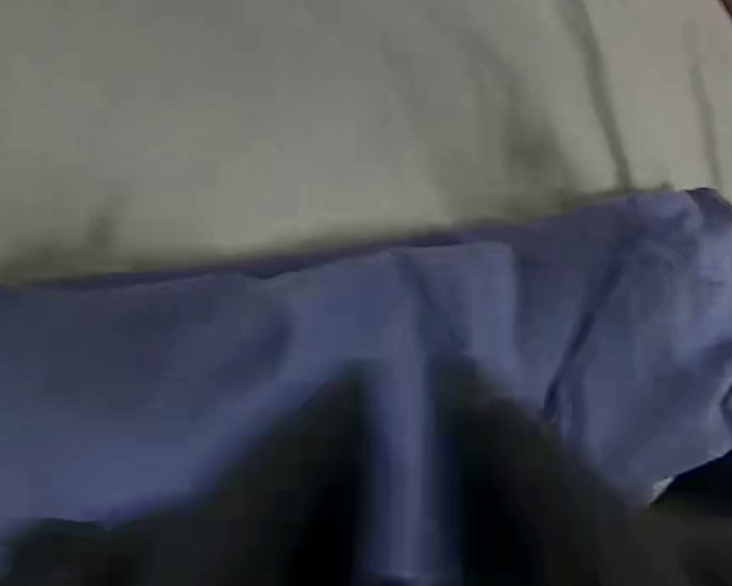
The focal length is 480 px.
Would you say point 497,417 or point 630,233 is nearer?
point 497,417

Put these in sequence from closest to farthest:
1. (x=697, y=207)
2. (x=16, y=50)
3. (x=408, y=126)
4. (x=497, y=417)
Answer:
(x=497, y=417) → (x=16, y=50) → (x=408, y=126) → (x=697, y=207)

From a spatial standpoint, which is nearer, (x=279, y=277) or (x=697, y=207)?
(x=279, y=277)

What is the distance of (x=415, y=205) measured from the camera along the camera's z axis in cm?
22.6

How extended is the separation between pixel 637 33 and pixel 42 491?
1.700 feet

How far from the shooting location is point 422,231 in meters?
0.23

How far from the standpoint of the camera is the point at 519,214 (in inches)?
9.83

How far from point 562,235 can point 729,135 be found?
1.132 ft

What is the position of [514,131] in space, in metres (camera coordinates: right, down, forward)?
(0.087, -0.091, 0.260)

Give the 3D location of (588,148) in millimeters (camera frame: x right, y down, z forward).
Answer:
(146, -90, 285)

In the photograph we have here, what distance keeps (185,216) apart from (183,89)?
0.189 ft

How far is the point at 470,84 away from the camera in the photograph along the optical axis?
0.832ft

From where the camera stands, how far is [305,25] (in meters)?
0.22

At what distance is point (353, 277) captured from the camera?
191 mm

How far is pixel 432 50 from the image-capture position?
0.25m

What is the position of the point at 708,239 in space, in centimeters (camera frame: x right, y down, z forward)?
(22.2, -2.3, 26.5)

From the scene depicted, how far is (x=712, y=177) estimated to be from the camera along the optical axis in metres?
0.35

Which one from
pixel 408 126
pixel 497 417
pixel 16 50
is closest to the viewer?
pixel 497 417

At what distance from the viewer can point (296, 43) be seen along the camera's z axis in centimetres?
21.4

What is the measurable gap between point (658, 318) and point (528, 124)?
13.7cm

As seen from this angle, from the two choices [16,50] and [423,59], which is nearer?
[16,50]

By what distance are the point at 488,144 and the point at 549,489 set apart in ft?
0.71

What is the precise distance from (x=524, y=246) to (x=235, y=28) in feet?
0.58
